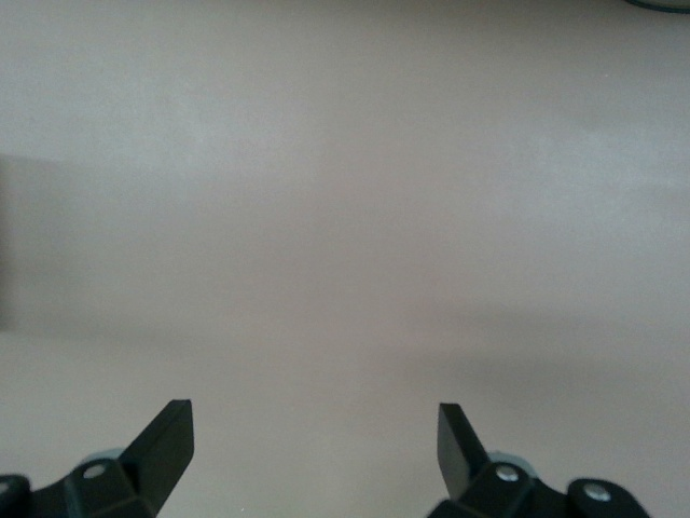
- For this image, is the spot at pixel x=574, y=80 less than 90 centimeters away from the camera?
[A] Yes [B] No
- A
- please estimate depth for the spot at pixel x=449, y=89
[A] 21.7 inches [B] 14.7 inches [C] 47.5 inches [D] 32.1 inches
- A
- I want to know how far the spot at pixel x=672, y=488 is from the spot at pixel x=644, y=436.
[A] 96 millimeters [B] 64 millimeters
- A
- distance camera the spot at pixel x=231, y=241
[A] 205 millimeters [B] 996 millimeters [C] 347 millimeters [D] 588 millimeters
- D
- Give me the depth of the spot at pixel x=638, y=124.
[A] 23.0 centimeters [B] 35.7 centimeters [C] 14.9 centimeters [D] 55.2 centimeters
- D
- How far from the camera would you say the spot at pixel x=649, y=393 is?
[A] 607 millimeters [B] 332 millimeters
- A
